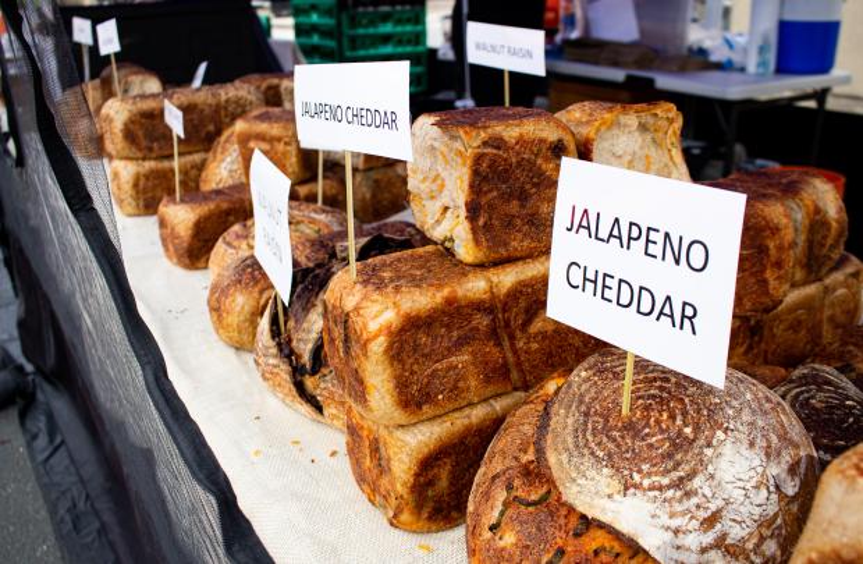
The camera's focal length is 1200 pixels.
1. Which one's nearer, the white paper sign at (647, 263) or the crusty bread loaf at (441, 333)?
white paper sign
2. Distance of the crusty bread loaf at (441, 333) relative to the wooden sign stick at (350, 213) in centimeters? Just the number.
12.8
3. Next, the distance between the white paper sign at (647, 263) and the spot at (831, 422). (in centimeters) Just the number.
22.8
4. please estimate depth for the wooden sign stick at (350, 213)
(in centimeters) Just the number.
100.3
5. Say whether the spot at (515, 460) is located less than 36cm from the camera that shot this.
no
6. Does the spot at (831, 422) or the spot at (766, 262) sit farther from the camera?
spot at (766, 262)
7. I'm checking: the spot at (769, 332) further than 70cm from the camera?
yes
